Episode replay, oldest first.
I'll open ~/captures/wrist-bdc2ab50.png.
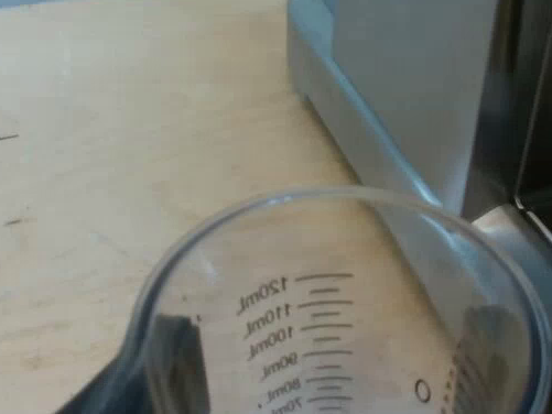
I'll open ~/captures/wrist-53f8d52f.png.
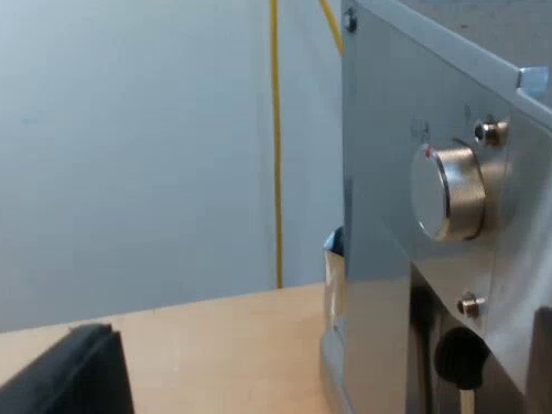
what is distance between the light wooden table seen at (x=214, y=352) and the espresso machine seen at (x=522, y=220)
approx 42.5 cm
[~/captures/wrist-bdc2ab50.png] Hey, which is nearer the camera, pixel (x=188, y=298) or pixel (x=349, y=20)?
Pixel (x=188, y=298) is closer.
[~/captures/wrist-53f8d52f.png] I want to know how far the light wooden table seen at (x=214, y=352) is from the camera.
Somewhere near 59.9 cm.
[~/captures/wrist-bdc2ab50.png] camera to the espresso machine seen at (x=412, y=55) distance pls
22.1 cm.
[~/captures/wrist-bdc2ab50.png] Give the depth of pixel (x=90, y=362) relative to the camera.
It's roughly 24.3 cm from the lens.
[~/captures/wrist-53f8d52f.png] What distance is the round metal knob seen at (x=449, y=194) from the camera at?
24.0 cm, roughly.
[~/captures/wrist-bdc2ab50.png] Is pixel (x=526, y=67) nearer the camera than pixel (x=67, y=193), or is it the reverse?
That would be pixel (x=526, y=67).
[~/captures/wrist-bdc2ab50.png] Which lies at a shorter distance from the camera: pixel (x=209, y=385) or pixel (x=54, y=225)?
Going with pixel (x=209, y=385).
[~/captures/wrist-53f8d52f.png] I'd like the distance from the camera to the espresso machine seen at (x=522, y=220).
Depth: 21.6 cm.
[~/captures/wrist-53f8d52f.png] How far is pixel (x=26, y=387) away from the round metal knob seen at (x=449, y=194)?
Approximately 17.8 cm.
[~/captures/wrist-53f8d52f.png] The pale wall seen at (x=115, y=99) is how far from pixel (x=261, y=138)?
It's about 23.5 cm.
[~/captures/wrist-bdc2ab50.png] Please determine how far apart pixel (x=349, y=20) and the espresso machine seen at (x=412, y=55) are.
Roughly 5.4 cm in a straight line.
